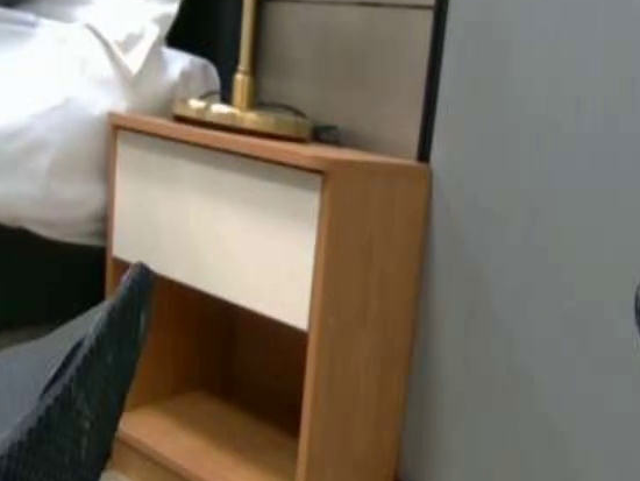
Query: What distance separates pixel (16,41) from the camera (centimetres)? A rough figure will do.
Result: 78 centimetres
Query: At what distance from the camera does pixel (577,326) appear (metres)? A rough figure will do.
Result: 0.80 metres
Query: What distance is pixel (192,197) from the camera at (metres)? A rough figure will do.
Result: 0.78 metres
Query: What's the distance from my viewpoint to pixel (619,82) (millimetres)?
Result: 759 millimetres
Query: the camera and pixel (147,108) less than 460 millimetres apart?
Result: no
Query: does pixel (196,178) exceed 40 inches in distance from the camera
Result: no
